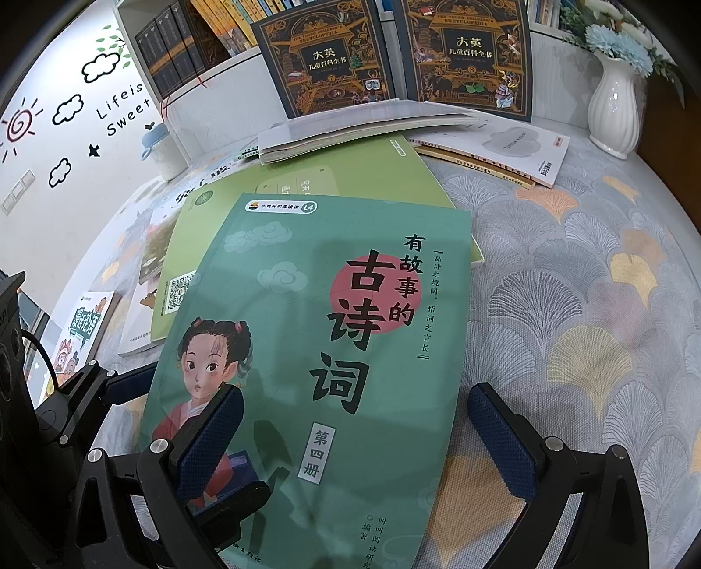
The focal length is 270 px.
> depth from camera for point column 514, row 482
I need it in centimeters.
6.3
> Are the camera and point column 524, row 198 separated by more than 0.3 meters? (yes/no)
no
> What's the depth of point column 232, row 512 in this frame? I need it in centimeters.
7.5
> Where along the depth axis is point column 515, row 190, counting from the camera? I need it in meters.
0.166
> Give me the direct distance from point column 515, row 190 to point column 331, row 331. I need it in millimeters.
173
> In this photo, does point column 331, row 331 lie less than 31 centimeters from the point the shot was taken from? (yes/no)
yes
